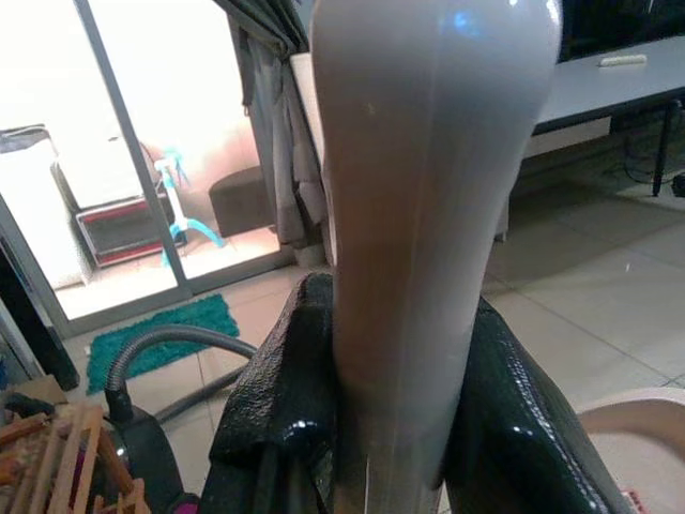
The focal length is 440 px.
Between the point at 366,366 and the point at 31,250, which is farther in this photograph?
the point at 31,250

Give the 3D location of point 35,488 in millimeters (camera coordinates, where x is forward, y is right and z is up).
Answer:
(530, -381, -286)

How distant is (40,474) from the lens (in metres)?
0.54

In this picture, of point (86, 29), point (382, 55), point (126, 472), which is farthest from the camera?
point (86, 29)

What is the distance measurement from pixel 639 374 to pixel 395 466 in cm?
126.6

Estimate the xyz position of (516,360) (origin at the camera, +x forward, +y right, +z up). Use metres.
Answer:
(0.060, 0.023, -0.015)

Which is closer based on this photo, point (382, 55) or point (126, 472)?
point (382, 55)

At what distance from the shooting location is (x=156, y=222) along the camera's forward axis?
56.04 inches

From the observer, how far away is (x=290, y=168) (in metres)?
1.46

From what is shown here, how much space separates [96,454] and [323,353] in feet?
2.33

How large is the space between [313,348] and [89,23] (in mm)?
1481

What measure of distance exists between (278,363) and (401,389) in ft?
0.06

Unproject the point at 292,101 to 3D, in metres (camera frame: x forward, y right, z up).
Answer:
(1.407, -0.177, 0.494)

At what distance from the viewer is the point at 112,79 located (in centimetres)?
125.6

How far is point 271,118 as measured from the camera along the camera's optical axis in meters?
1.44

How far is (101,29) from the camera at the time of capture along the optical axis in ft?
4.00

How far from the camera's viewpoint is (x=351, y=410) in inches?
2.63

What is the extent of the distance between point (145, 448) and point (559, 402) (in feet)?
2.98

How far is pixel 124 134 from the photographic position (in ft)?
4.31

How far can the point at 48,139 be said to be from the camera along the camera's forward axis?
1269 mm

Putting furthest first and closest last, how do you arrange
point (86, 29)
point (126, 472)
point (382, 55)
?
point (86, 29)
point (126, 472)
point (382, 55)

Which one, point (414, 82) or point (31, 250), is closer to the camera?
point (414, 82)

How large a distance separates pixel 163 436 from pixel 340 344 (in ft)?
3.00
